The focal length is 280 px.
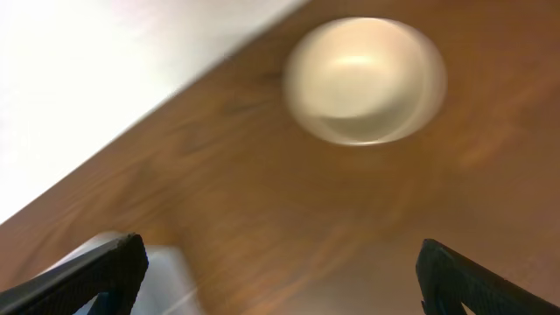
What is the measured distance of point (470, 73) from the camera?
37.3cm

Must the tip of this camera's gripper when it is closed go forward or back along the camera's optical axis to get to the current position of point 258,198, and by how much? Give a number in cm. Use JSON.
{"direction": "forward", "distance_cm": 29.5}

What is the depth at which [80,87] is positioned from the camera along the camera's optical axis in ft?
1.052

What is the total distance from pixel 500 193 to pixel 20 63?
527 millimetres

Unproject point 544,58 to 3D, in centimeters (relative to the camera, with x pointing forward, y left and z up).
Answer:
(36.0, -34.1, 12.5)

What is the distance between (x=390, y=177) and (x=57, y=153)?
1.470ft

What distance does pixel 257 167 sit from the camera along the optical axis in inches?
15.74

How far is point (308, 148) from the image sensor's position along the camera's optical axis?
39.2 cm

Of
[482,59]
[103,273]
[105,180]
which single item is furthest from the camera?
[105,180]

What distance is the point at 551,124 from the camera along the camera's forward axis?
1.122ft

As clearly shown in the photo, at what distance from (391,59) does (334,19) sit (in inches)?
4.44

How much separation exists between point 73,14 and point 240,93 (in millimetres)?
219

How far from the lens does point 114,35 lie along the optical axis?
0.298 metres

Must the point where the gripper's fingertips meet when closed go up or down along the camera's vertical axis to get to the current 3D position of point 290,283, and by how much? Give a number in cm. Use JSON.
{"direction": "down", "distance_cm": 12.5}

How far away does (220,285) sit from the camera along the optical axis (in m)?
0.373

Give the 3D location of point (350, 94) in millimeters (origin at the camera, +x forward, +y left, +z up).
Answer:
(395, -102, 86)

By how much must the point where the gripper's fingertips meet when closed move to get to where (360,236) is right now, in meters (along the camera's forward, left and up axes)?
(0.260, -0.105, -0.066)

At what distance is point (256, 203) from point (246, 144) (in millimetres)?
86

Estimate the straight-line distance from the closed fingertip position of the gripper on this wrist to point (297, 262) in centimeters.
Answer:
28.7

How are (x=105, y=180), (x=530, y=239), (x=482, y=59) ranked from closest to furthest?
(x=530, y=239) → (x=482, y=59) → (x=105, y=180)

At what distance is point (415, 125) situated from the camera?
0.372 m

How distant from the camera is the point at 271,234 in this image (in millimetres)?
376

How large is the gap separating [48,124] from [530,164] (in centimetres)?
57.8

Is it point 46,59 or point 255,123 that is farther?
point 255,123

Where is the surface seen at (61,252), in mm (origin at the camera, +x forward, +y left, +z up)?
(427, 328, -146)

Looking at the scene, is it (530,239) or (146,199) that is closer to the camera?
(530,239)
